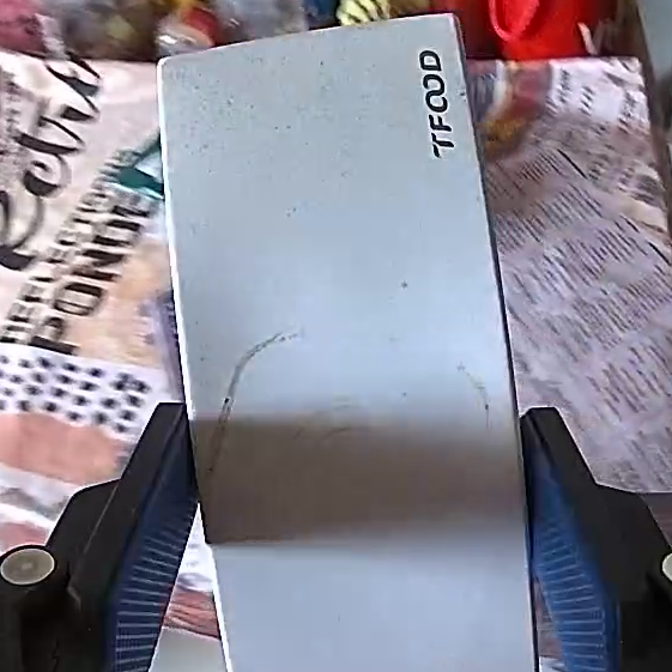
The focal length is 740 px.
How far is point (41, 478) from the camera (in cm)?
38.2
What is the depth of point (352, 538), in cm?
10.4
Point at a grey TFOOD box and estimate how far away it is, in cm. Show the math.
Location: (347, 362)
Endpoints: (200, 492), (518, 448)
Span in the image = sqrt((518 - 200)**2 + (492 - 448)**2) = 321 px
Real span ~ 4.8 cm
Depth = focal length * real span / span in the image = 740 * 4.8 / 321 = 11.1 cm
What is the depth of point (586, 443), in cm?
35.6
